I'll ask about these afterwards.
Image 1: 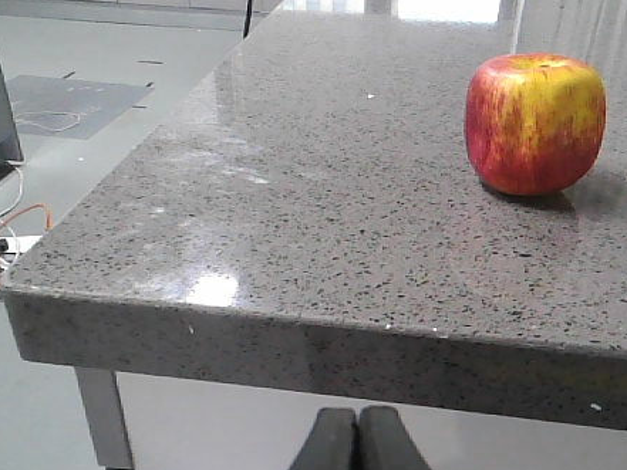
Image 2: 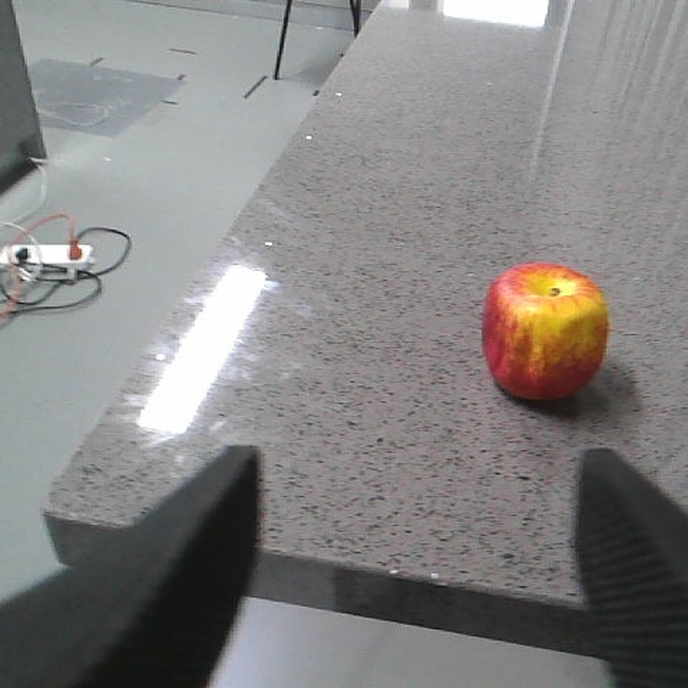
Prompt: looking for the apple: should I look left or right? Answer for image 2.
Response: right

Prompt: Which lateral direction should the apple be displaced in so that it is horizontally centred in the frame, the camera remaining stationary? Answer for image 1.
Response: left

